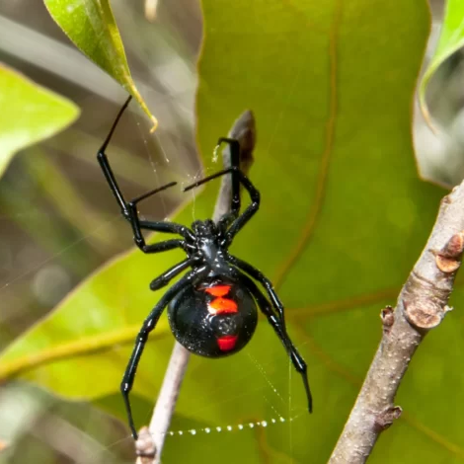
How long does the black widow spider measure from end to end (inches)? Answer: 1.5 inches
Depth estimate for the black widow spider, please. Answer in inches. Answer: 4.8 inches
